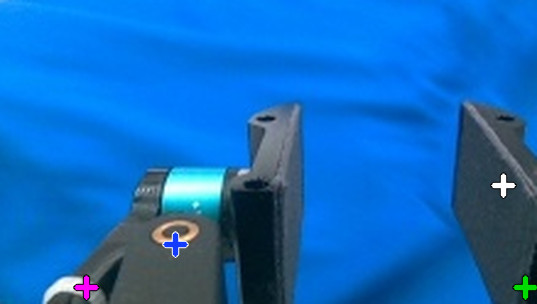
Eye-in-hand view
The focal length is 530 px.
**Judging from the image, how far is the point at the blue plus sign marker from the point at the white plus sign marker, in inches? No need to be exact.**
2 inches.

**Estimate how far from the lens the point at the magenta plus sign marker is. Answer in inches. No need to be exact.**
3 inches.

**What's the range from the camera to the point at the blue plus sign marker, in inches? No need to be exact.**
3 inches.

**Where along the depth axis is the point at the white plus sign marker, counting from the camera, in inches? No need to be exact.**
3 inches.

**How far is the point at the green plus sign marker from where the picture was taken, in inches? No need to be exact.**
3 inches.

